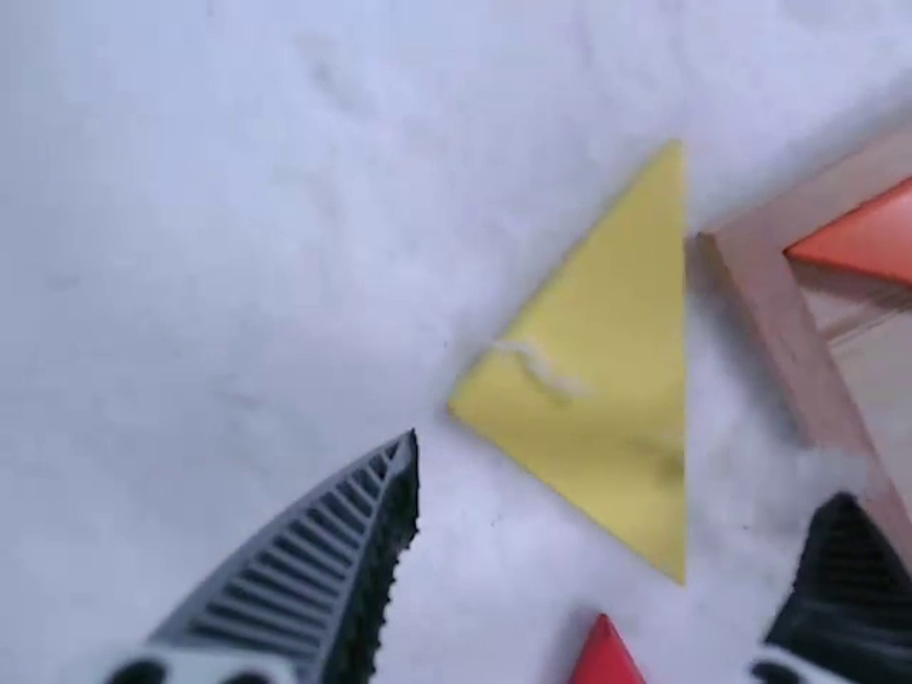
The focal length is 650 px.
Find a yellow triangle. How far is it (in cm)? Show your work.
Pixel: (599, 386)
Endpoints: (475, 362), (686, 362)
Size in the image = 686 - 475 = 211 px
Physical size ≈ 4.0 cm
Depth = focal length × physical size / size in the image = 650 × 4.0 / 211 = 12.3 cm
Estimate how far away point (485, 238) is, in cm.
12.4
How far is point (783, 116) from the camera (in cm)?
11.3
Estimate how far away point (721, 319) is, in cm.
12.5
